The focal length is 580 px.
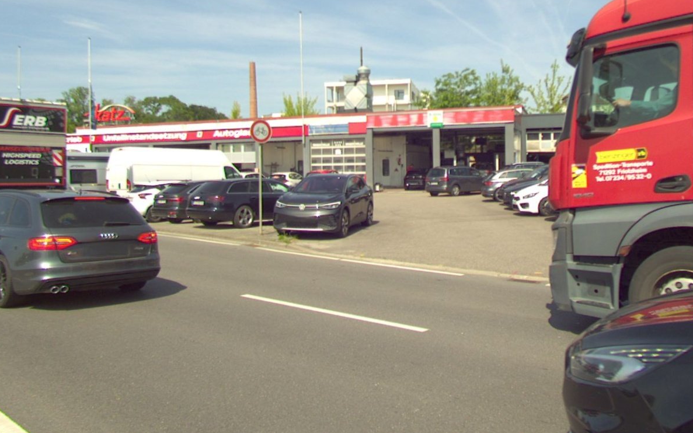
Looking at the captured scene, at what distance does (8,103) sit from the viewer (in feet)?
55.4

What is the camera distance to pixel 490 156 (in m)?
50.3

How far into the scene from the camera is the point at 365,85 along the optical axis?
51.5m

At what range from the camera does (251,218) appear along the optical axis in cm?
1753

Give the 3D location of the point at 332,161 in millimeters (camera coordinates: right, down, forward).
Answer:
(-904, -3633, 39624)

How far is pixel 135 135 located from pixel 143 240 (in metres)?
41.7

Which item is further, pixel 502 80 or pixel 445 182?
pixel 502 80

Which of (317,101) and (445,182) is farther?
(317,101)

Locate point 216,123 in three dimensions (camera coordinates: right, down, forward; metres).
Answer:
(-11.00, -7.71, 49.72)

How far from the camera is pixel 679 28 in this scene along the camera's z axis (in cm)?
497

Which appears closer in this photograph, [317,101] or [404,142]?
[404,142]

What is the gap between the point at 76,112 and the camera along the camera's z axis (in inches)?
719

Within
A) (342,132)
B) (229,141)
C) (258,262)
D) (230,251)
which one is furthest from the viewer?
(229,141)

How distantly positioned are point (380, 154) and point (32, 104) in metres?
29.2

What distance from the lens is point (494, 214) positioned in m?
21.1

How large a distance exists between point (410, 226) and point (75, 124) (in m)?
10.6

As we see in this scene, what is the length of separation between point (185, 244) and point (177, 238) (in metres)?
0.17

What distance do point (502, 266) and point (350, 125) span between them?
95.4 feet

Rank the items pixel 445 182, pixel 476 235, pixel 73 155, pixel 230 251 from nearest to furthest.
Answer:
pixel 230 251
pixel 476 235
pixel 73 155
pixel 445 182

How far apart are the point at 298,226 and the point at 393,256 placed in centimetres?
362

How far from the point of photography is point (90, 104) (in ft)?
155

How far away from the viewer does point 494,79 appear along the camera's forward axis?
54.6 metres

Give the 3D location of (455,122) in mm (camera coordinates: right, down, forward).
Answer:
(6821, -5701, 35959)
